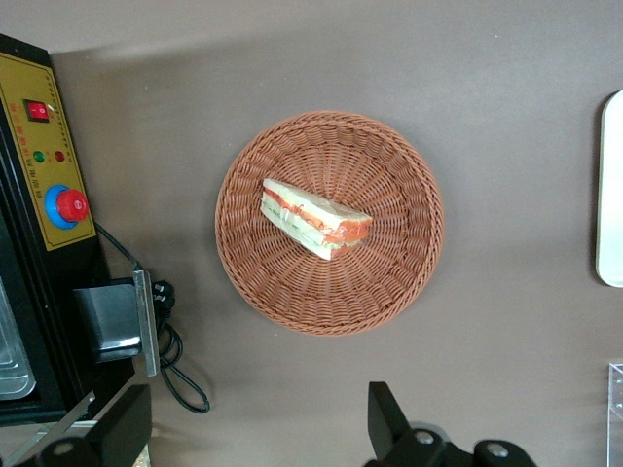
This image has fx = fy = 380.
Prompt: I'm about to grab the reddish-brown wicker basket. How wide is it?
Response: 289 mm

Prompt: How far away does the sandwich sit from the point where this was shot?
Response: 424 mm

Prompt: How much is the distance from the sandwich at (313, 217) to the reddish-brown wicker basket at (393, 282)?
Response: 167 mm

